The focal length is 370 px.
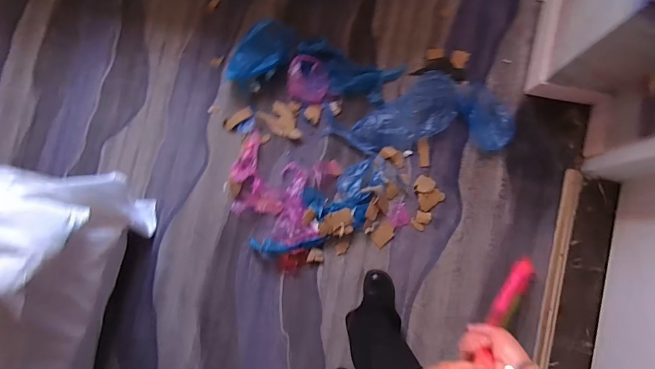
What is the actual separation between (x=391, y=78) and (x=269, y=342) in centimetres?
96.8

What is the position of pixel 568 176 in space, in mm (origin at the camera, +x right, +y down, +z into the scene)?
(754, -25, 1147)

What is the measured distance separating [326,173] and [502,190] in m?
0.57

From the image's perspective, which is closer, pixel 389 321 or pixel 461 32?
pixel 389 321

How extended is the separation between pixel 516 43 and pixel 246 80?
2.958 ft

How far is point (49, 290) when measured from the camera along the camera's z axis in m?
0.88

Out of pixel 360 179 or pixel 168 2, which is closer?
pixel 360 179

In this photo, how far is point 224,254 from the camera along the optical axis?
1266 millimetres

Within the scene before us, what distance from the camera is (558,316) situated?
1132mm

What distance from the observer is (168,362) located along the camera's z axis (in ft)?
4.07

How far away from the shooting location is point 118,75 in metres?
1.37

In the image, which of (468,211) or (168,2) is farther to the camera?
(168,2)

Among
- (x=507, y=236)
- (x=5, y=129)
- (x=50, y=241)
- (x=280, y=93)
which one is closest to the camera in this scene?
(x=50, y=241)

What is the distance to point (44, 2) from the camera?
139.7 cm

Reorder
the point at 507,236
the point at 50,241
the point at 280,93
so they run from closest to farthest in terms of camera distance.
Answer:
the point at 50,241
the point at 507,236
the point at 280,93

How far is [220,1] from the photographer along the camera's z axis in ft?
4.36

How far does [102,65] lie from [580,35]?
1550mm

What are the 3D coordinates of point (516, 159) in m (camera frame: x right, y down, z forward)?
(0.602, -0.078, 1.168)

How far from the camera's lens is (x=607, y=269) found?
1.11m

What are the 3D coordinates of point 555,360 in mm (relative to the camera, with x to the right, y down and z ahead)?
(695, 536, 1118)

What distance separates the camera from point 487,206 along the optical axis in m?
1.17

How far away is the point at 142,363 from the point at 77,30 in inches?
49.34

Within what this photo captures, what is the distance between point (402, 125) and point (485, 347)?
2.775 ft
